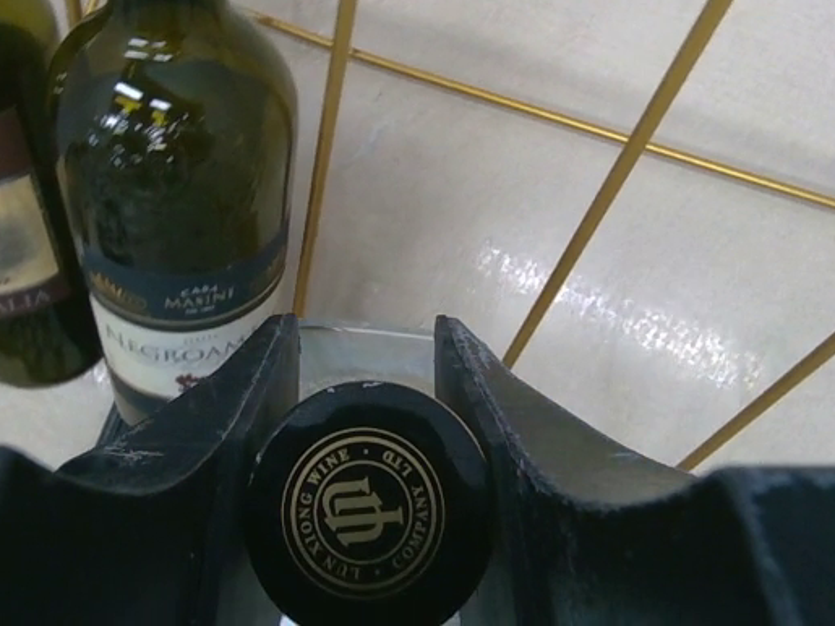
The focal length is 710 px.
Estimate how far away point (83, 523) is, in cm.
5.0
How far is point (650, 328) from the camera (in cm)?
34.9
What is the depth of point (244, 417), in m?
0.100
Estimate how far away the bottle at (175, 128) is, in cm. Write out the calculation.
Physical span ~ 6.6 cm
Edges: (57, 140), (296, 116)
Span in the image = sqrt((296 - 57)**2 + (140 - 116)**2) = 240 px
Distance from the camera = focal length * physical span / span in the image = 710 * 6.6 / 240 = 19.5 cm
